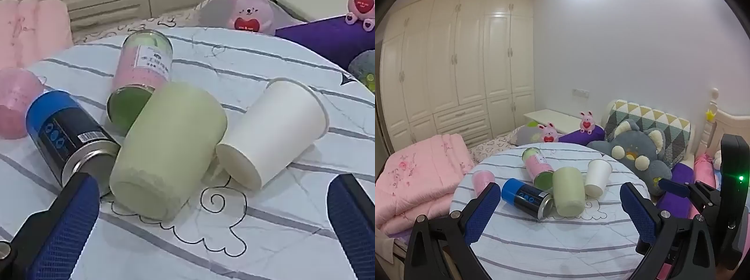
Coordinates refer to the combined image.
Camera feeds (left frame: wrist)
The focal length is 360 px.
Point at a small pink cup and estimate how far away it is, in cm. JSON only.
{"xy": [11, 103], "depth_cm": 35.8}
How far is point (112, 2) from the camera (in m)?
2.05
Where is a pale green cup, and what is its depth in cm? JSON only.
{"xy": [169, 152], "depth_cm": 27.0}
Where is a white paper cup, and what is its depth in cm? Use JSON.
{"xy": [272, 132], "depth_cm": 29.2}
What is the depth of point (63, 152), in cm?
27.9
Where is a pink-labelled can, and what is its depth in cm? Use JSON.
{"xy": [143, 69], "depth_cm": 37.1}
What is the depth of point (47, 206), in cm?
29.4
